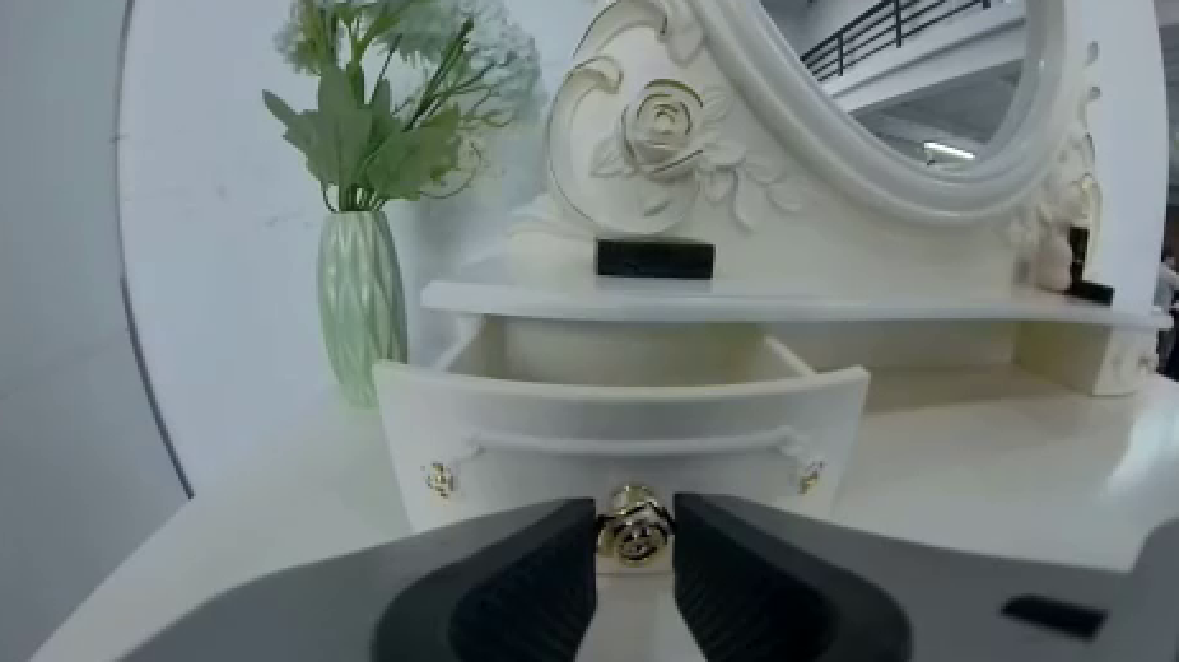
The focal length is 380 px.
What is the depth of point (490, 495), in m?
0.113
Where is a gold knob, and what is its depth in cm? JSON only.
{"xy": [632, 528], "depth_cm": 9.9}
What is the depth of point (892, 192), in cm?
27.6
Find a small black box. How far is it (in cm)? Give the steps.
Position in the image: (653, 255)
Edges: (594, 262), (714, 262)
Size in the image = 714 - 594 = 120 px
Real size ≈ 6.4 cm
Depth = focal length · real size / size in the image = 380 · 6.4 / 120 = 20.3 cm
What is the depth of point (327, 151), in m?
0.170
